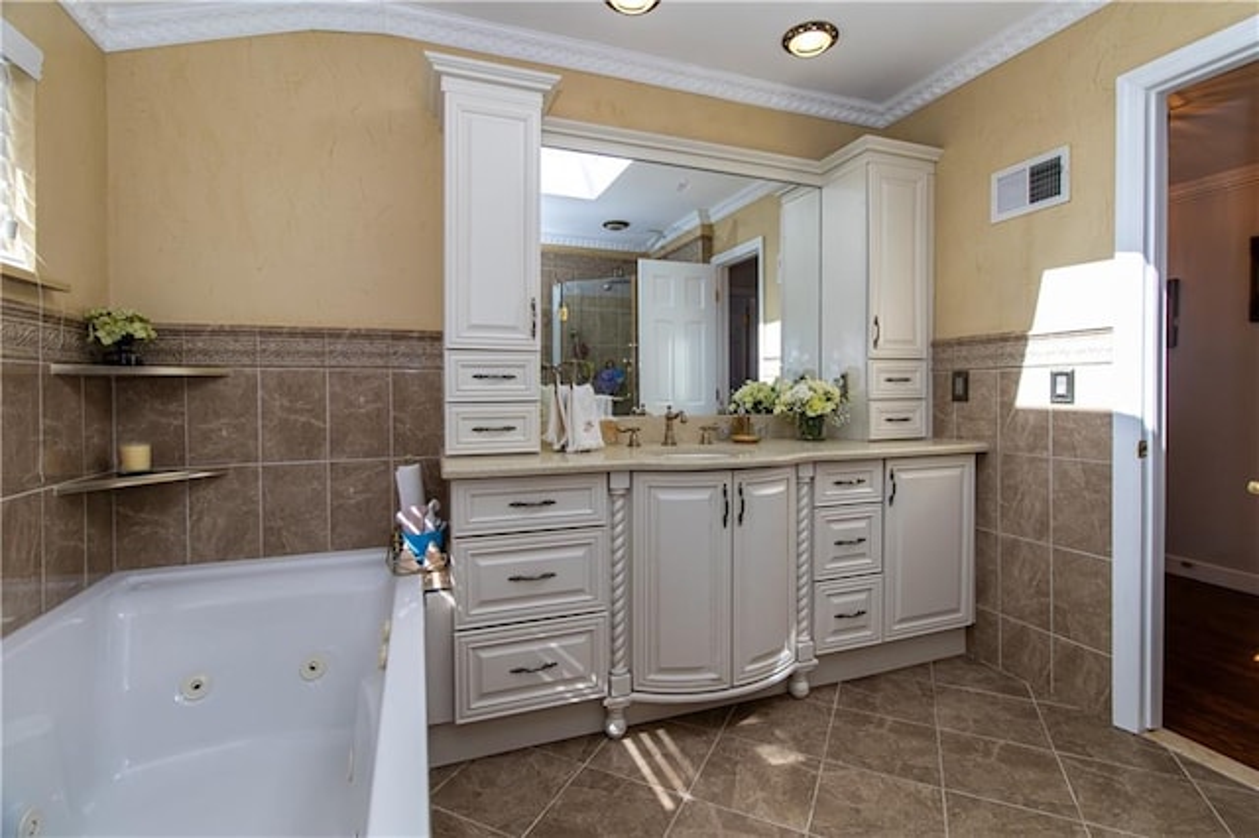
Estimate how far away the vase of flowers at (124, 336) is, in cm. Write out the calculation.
Edge pixels: (84, 336), (157, 336)
Actual size ≈ 22.2 cm
Size in the image = 157 - 84 = 73 px
Focal length ≈ 630 px
Distance from the camera = focal length × actual size / size in the image = 630 × 22.2 / 73 = 191.6 cm
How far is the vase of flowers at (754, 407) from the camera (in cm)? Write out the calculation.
Edge pixels: (752, 380), (752, 442)
Actual size ≈ 28.5 cm
Size in the image = 442 - 380 = 62 px
Distance from the camera = focal length × actual size / size in the image = 630 × 28.5 / 62 = 289.6 cm
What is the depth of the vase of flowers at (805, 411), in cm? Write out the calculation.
Edge pixels: (774, 406), (845, 406)
Actual size ≈ 31.3 cm
Size in the image = 845 - 774 = 71 px
Distance from the camera = focal length × actual size / size in the image = 630 × 31.3 / 71 = 277.7 cm
